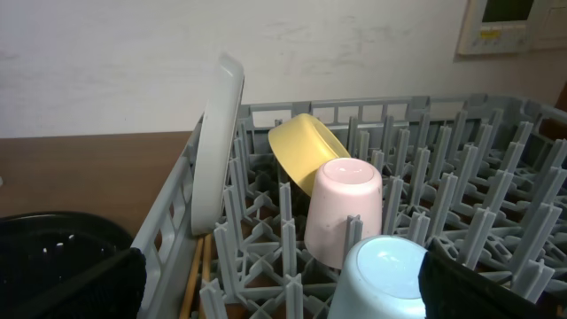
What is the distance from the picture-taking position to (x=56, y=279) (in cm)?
29.9

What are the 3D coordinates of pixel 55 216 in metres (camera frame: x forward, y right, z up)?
(0.365, -0.289, -0.074)

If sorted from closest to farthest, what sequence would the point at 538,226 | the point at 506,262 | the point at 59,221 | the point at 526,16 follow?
1. the point at 538,226
2. the point at 506,262
3. the point at 59,221
4. the point at 526,16

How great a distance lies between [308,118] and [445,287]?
268 mm

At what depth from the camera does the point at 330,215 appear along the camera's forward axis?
9.98 inches

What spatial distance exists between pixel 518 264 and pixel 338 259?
16.6 cm

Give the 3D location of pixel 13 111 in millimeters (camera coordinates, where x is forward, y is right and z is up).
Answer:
(606, -568, 101)

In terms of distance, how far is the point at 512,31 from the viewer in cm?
54.8

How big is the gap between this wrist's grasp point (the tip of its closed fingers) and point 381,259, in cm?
10.4

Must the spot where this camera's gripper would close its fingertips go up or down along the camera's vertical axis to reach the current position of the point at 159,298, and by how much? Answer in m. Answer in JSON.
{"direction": "down", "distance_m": 0.071}

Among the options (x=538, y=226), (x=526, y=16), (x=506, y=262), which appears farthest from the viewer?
(x=526, y=16)

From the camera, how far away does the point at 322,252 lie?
27.2 centimetres

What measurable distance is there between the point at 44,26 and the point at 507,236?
0.787m

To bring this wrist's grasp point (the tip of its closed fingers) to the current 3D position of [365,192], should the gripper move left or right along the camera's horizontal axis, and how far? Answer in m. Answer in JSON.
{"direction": "right", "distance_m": 0.072}

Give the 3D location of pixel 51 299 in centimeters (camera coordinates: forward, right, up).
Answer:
(6.1, -4.9, -3.0)

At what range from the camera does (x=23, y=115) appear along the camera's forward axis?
24.03 inches

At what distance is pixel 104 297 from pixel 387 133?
16.89 inches

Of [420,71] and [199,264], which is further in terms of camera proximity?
[420,71]

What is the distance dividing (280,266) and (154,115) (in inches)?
18.46

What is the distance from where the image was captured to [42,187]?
464mm

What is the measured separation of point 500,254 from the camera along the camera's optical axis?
28.5 centimetres

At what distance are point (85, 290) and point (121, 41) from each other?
1.967 feet

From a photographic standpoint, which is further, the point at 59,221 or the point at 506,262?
the point at 59,221

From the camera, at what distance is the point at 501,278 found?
0.265 m

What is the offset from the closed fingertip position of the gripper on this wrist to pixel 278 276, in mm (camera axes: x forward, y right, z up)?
(179, -2, -78)

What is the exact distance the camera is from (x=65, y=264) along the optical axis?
315 millimetres

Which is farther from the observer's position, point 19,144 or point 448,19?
point 19,144
